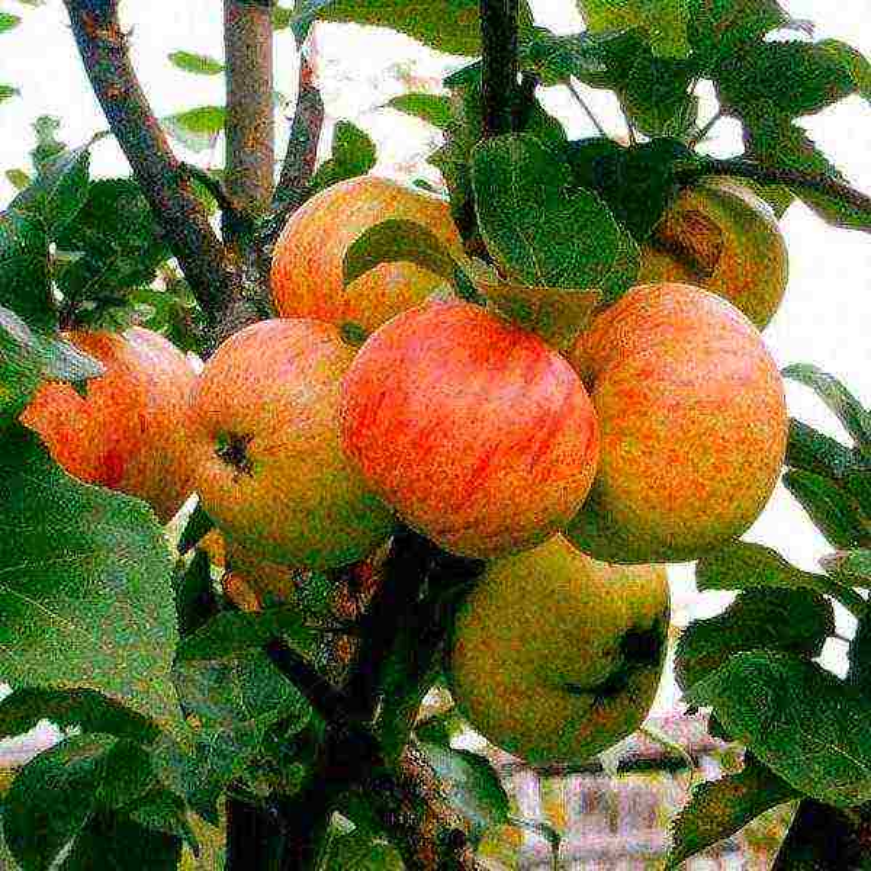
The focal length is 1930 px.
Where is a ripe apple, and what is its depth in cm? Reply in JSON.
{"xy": [677, 424], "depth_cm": 48.4}
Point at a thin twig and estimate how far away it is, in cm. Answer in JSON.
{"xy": [585, 108], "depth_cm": 55.8}
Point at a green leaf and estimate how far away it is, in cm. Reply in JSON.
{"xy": [765, 574], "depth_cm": 56.9}
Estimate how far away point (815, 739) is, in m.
0.528
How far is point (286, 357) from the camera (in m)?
0.525
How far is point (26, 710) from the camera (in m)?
0.615
